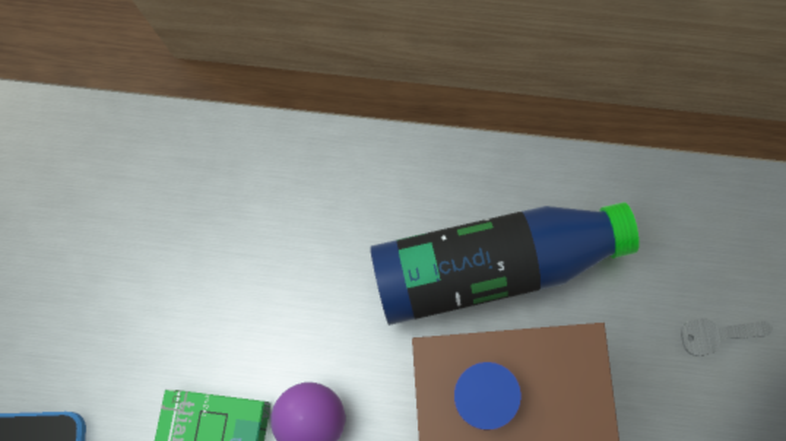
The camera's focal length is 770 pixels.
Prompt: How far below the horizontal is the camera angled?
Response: 73 deg.

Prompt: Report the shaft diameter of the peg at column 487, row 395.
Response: 31 millimetres.

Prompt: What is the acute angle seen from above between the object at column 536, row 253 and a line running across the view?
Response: 12 deg.

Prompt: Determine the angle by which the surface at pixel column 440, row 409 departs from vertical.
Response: 90 deg.

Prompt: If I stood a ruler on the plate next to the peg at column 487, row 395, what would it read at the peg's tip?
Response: 8 millimetres.

